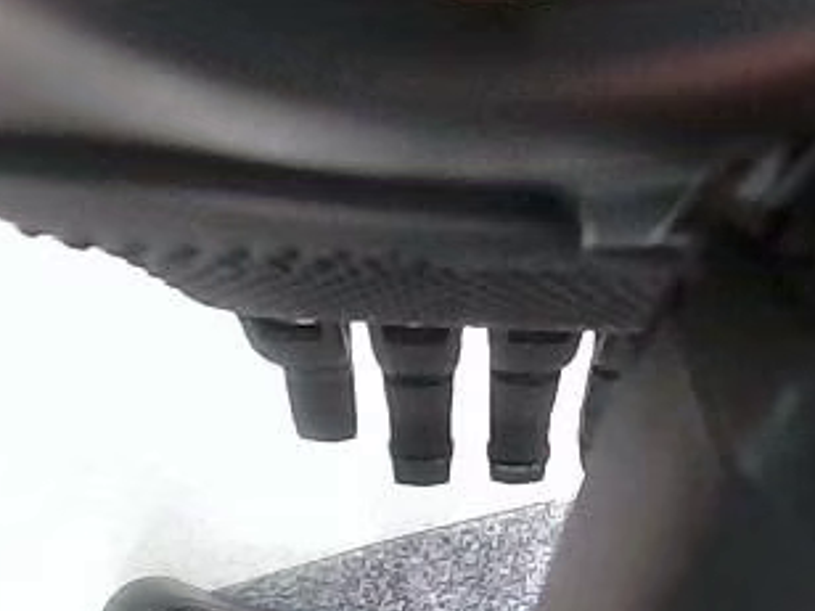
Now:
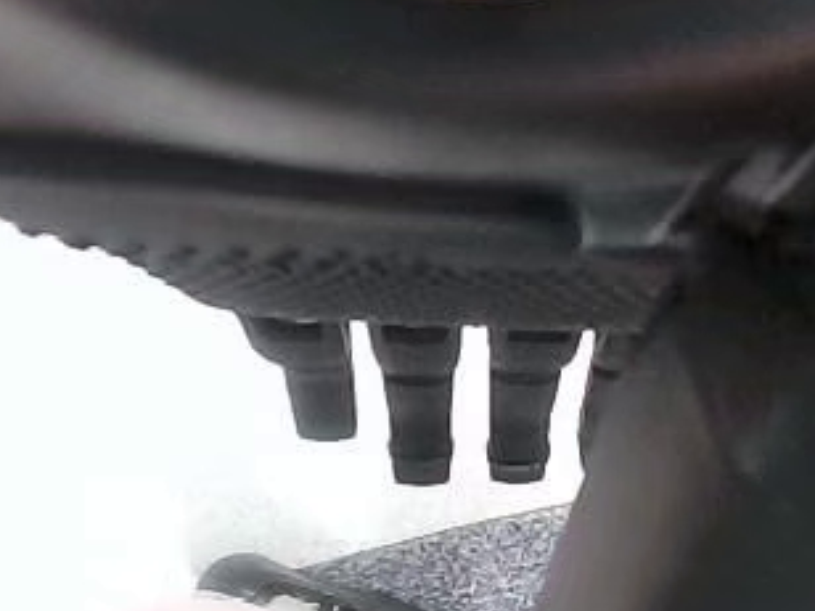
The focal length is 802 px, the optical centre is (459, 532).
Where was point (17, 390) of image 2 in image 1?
out of view
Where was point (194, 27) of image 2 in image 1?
on the gripper
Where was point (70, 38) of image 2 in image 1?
on the gripper
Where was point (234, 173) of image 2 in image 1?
on the gripper
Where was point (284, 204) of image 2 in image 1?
on the gripper
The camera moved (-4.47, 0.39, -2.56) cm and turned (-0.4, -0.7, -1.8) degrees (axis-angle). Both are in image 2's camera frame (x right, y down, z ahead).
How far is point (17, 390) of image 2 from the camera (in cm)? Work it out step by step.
Match in image 1: out of view, so can't triangulate
Depth ≈ 54.2 cm
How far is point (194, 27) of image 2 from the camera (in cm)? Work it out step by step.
Match in image 1: it moves with the camera, so can't triangulate
Depth ≈ 4.7 cm
